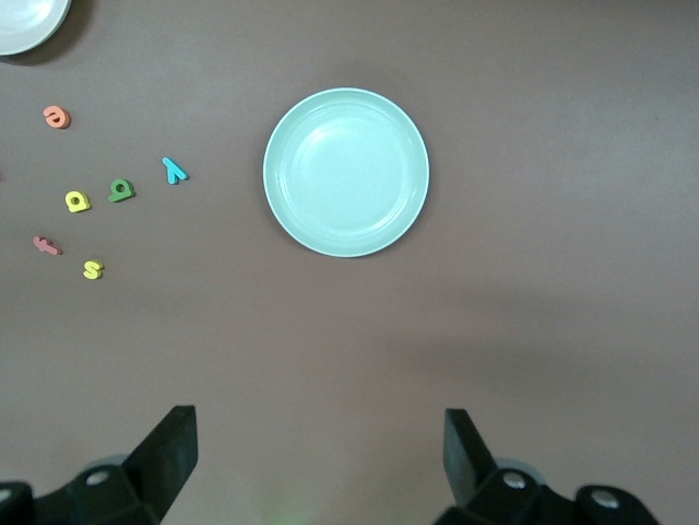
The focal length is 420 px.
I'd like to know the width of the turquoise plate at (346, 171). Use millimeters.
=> About 199 mm, judging by the image.
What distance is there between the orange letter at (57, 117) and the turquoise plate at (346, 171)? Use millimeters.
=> I'd say 364 mm.
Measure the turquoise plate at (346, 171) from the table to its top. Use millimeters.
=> I'd say 22 mm.
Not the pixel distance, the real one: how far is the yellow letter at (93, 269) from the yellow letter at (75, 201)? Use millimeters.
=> Approximately 91 mm.
